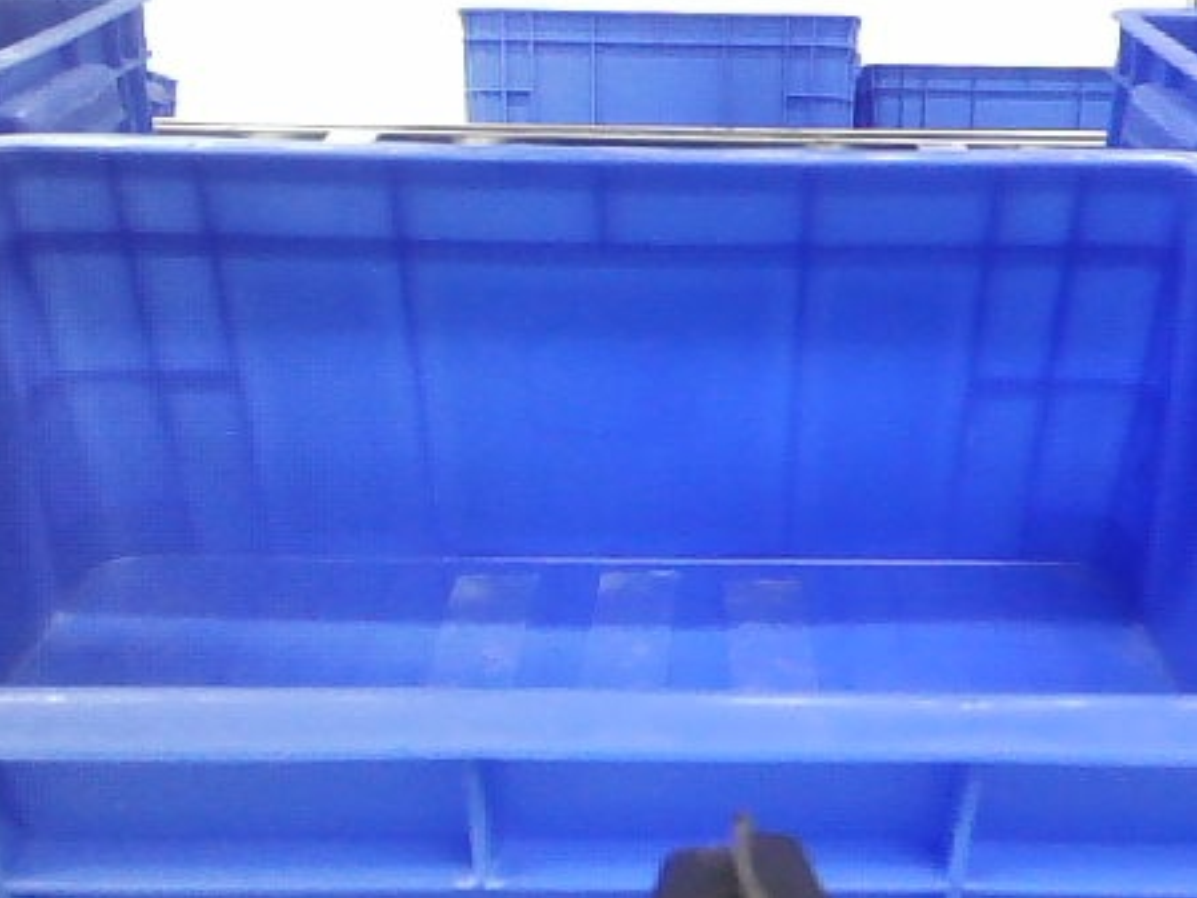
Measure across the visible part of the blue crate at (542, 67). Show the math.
True size ≈ 34.1 cm
Edges: (466, 65), (853, 73)
Size in pixels = √((853 − 466)² + (73 − 65)²) = 387 px
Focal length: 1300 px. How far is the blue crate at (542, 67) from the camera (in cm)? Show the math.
Depth = focal length × true size ÷ size in pixels = 1300 × 34.1 ÷ 387 = 114.5 cm
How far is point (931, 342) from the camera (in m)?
0.45
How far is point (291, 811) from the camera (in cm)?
17.4
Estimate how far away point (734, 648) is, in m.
0.45
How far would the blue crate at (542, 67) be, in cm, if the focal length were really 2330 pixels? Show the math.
Depth = focal length × true size ÷ size in pixels = 2330 × 34.1 ÷ 387 = 205.3 cm
